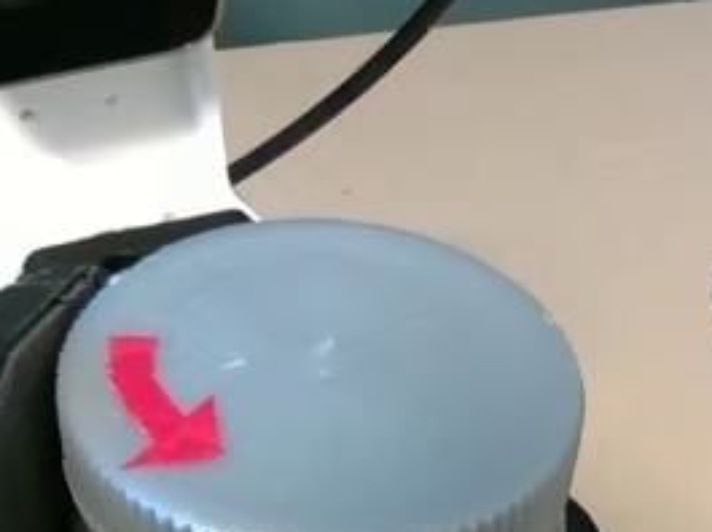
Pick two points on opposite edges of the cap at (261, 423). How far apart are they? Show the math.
Physical span ≈ 4.7 cm
Endpoints: (60, 423), (579, 423)
Span in pixels = 579 − 60 = 519 px
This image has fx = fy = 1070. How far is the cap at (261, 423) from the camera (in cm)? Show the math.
Distance from the camera = focal length × physical span ÷ span in pixels = 1070 × 4.7 ÷ 519 = 9.7 cm
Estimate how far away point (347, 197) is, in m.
0.541
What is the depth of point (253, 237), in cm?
11.7
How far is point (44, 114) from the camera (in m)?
0.172
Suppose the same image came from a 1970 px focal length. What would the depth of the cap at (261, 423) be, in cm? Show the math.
Distance from the camera = focal length × physical span ÷ span in pixels = 1970 × 4.7 ÷ 519 = 17.8 cm
